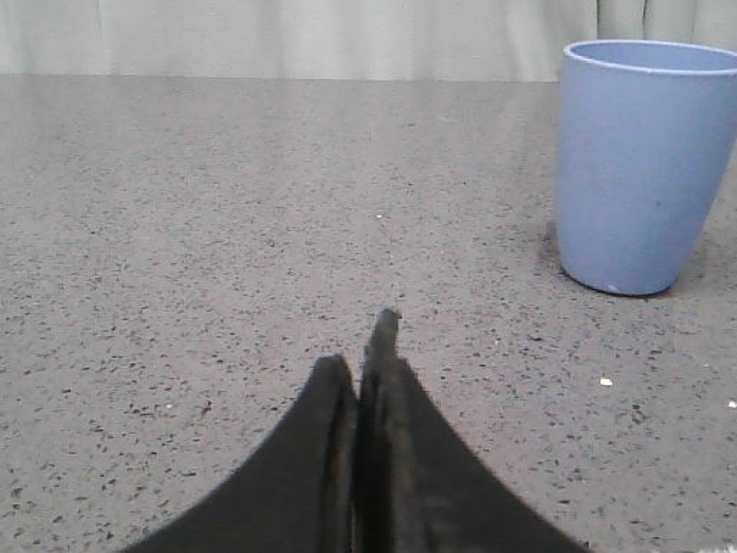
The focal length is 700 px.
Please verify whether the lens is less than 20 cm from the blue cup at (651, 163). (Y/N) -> N
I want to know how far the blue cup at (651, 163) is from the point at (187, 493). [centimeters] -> Somewhere around 21.7 cm.
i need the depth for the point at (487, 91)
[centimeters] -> I'd estimate 73.0 cm.
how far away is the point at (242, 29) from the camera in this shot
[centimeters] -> It's about 73.4 cm away.
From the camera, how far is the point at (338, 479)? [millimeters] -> Roughly 90 mm from the viewpoint.
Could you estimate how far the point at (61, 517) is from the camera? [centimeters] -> 20.4 cm, roughly.
